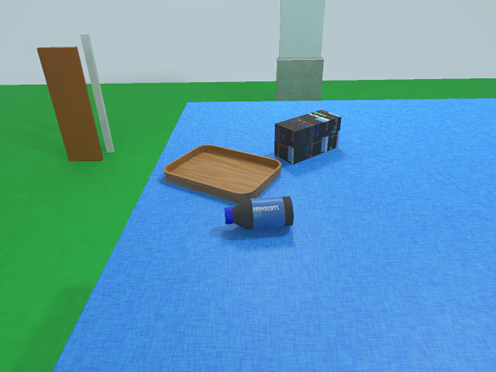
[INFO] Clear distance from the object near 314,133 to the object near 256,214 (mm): 212
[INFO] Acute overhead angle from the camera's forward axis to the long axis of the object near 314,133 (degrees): 53
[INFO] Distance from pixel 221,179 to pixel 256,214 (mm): 208
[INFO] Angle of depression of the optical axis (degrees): 30
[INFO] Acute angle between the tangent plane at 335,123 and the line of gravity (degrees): 1
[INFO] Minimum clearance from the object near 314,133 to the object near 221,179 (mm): 42
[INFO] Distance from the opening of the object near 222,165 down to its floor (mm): 18
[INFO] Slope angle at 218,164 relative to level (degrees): 0
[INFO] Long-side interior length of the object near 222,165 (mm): 222
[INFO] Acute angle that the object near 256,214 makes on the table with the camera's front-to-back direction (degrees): 84
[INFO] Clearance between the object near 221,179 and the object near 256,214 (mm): 52
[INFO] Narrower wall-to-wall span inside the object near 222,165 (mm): 164
